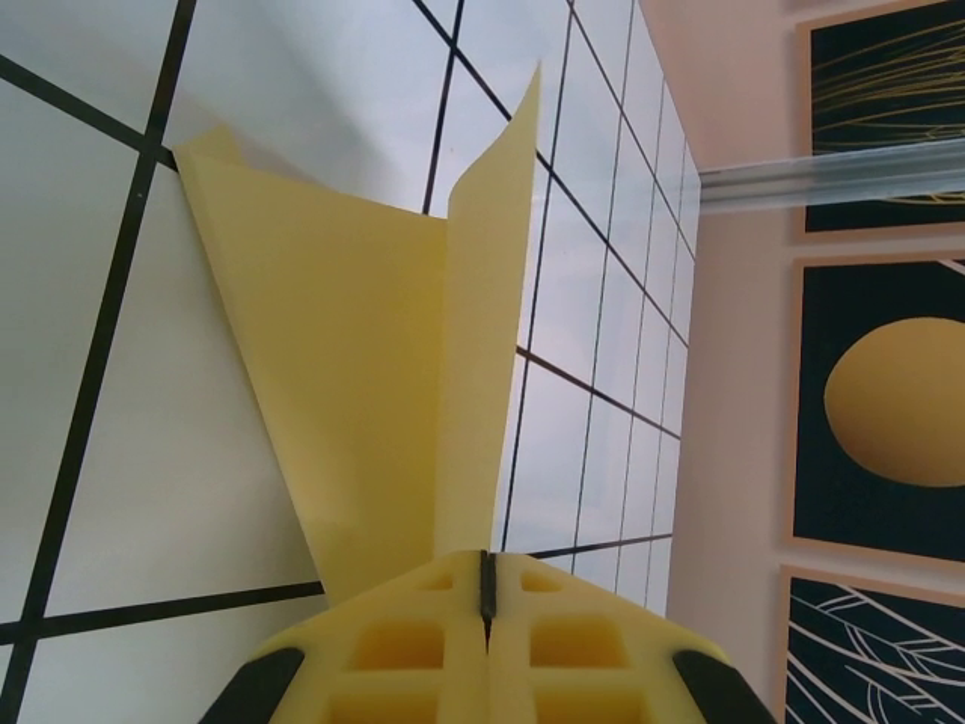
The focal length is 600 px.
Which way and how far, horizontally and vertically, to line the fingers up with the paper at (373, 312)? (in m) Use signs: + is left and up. 0.034, 0.006
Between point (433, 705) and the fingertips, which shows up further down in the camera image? point (433, 705)
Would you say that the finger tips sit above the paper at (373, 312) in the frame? no
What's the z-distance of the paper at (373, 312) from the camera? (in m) 0.181
